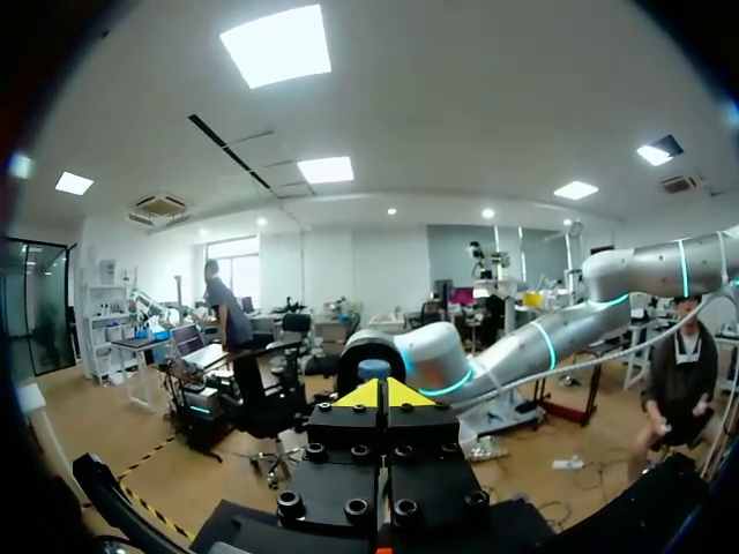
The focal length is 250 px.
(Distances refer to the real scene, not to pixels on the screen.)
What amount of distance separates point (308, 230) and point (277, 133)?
3.180 m

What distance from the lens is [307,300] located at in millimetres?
4777

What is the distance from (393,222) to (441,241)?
3.763ft

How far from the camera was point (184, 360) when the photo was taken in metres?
1.222

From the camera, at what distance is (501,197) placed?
342.4cm

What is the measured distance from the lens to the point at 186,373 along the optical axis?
3.773ft

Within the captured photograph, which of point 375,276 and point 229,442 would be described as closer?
point 229,442

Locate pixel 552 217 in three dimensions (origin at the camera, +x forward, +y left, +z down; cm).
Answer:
(404.3, -355.9, -148.4)

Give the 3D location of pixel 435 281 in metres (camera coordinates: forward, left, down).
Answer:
(5.057, -1.143, -0.162)

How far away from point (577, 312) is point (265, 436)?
1.466 m

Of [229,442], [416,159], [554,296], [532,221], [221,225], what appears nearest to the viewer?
[229,442]

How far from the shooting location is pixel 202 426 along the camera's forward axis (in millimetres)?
1503

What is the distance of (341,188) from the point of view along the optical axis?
3.255 metres

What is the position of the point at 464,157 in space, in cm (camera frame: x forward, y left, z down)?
(239.4, -95.0, -149.7)

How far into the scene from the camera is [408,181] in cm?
312.6

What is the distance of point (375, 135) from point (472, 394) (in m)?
2.307

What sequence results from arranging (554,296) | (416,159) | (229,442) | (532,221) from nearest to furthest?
(229,442) < (416,159) < (554,296) < (532,221)

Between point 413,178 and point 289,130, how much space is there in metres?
1.798

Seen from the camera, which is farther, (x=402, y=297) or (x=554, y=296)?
(x=402, y=297)

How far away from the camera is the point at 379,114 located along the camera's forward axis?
1660mm

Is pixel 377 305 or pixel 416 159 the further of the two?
pixel 377 305

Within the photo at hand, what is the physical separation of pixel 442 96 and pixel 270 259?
4.460m

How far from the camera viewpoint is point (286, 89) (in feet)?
3.934
